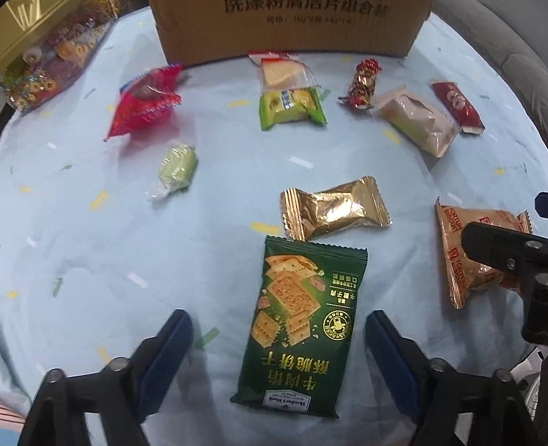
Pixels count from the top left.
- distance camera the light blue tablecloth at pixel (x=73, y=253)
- From the lens, the light blue tablecloth at pixel (x=73, y=253) is about 128 mm away.
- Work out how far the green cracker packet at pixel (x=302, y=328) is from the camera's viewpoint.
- The range from the camera to the green cracker packet at pixel (x=302, y=328) is 108 mm.
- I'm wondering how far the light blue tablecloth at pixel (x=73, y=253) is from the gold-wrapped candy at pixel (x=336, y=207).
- In the real scene, the gold-wrapped candy at pixel (x=336, y=207) and the light blue tablecloth at pixel (x=73, y=253) are separated by 165 mm, point to point.
